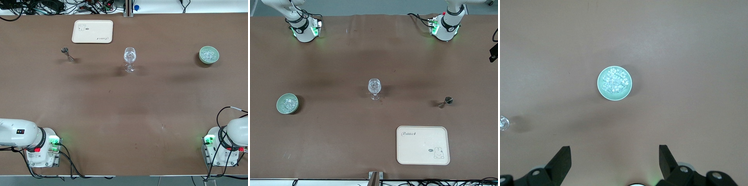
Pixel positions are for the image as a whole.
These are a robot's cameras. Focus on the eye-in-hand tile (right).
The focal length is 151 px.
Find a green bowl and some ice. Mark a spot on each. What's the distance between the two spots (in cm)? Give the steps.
Green bowl: at (600, 80), depth ≈ 58.8 cm
Ice: at (614, 82), depth ≈ 59.9 cm
Offset across the image ≈ 5.5 cm
Depth offset = 59.9 - 58.8 = 1.1 cm
Distance = √(offset across the image² + depth offset²) = √(5.5² + 1.1²) = 5.6 cm
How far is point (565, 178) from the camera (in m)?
0.72
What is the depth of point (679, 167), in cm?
10.7
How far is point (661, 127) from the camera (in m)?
0.66
